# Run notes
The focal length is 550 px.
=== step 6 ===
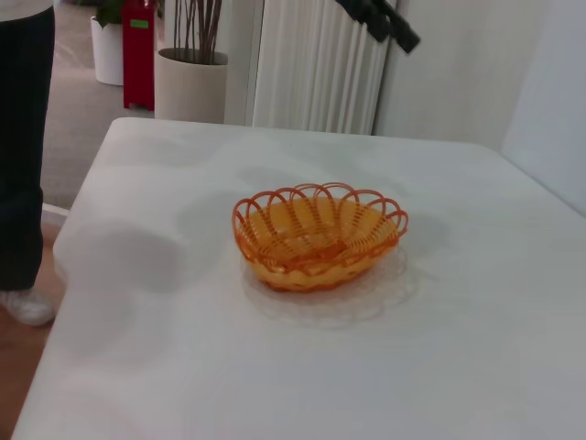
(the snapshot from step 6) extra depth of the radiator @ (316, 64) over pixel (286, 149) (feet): 2.7
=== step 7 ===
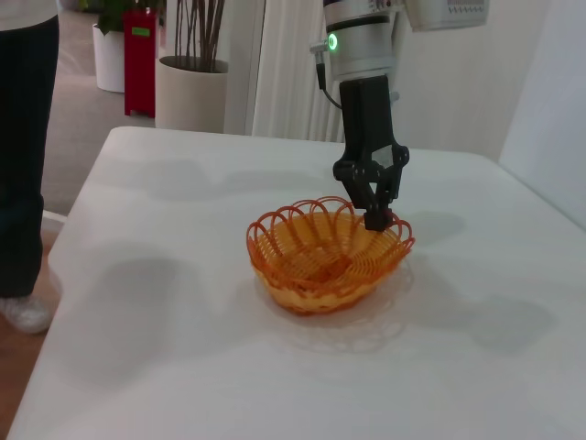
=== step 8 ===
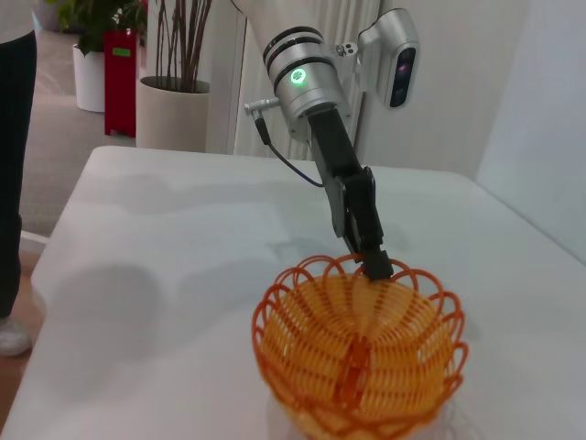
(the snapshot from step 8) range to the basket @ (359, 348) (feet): 1.3
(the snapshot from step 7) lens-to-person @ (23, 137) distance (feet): 4.1
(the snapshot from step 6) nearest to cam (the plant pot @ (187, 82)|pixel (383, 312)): pixel (383, 312)
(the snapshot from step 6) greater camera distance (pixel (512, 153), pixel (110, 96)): pixel (110, 96)
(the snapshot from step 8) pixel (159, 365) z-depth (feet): 1.3
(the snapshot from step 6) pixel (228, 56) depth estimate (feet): 7.1
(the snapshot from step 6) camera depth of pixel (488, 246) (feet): 1.9
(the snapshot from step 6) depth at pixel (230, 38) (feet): 6.8
